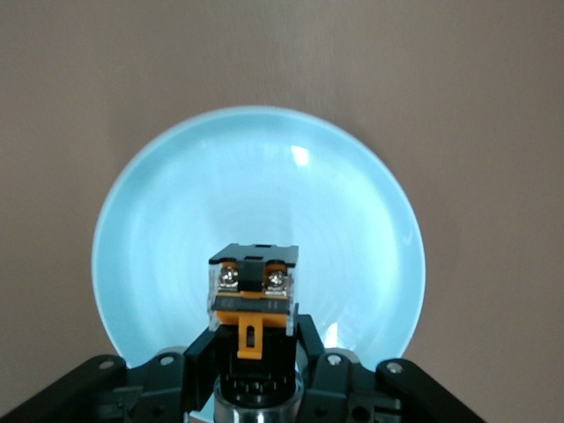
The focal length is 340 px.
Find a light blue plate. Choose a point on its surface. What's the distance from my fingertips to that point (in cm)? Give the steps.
Where the fingertips would meet: at (263, 344), depth ~ 16.4 cm
Light blue plate: at (243, 175), depth ~ 19.6 cm
Forward = object depth - fingertip depth = 19.6 - 16.4 = 3.2 cm
Right of the fingertips ~ -1.3 cm
Down from the fingertips ~ -8.5 cm
Straight-line distance = sqrt(forward**2 + right**2 + down**2) = sqrt(3.2**2 + (-1.3)**2 + (-8.5)**2) = 9.2 cm
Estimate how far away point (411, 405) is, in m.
0.10
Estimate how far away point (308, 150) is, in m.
0.19
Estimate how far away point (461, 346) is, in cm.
21.2
